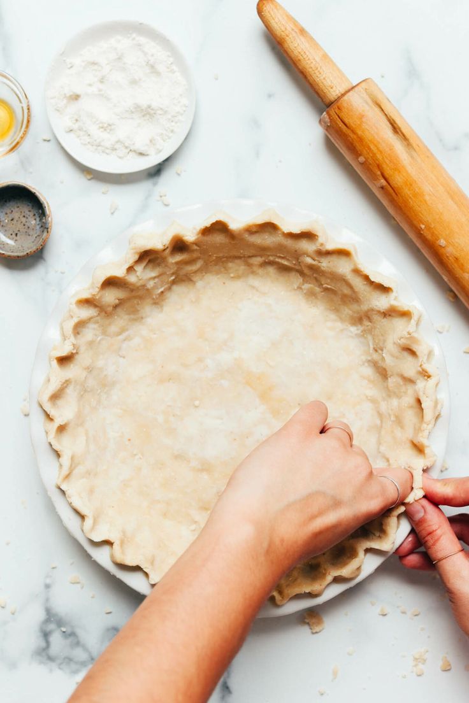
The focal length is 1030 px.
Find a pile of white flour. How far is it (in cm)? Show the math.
Pixel: (121, 97)
Edge pixels: (49, 93), (187, 100)
Apparent size = sqrt((187 - 49)^2 + (100 - 93)^2) = 138 px
True size ≈ 9.3 cm
Distance = focal length * true size / apparent size = 1030 * 9.3 / 138 = 69.4 cm
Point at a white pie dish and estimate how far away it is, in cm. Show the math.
Pixel: (196, 220)
Edge pixels: (41, 470), (404, 282)
Apparent size = sqrt((404 - 41)^2 + (470 - 282)^2) = 409 px
True size ≈ 26.1 cm
Distance = focal length * true size / apparent size = 1030 * 26.1 / 409 = 65.7 cm
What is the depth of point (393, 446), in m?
0.660
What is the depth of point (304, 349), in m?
0.679
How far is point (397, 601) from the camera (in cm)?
70.7
